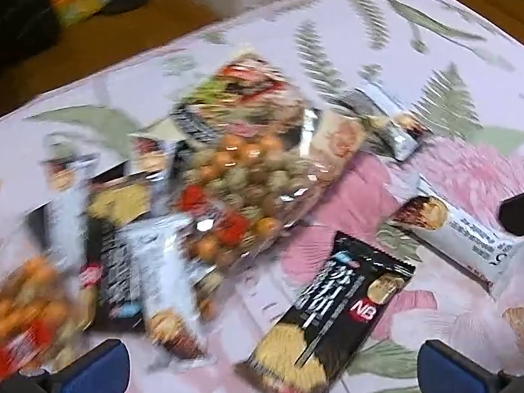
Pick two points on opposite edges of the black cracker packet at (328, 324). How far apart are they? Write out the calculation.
Physical span ≈ 5.2 cm
Edge pixels: (295, 301), (361, 347)
Span in pixels = sqrt((361 - 295)^2 + (347 - 301)^2) = 80 px
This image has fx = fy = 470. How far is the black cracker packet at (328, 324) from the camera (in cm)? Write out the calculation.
Distance from the camera = focal length * physical span / span in pixels = 470 * 5.2 / 80 = 30.6 cm
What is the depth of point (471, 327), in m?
0.297
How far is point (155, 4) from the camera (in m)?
1.569
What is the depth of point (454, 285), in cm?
31.5
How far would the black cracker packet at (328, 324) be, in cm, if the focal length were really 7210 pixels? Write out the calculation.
Distance from the camera = focal length * physical span / span in pixels = 7210 * 5.2 / 80 = 468.6 cm
